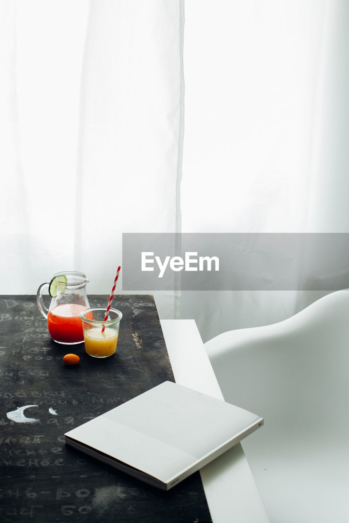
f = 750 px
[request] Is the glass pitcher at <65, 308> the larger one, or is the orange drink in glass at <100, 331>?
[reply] The glass pitcher.
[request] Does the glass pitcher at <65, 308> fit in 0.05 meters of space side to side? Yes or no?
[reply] No.
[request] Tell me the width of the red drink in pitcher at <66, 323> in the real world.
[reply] 0.08 meters.
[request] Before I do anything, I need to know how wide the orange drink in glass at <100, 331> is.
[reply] 0.07 meters.
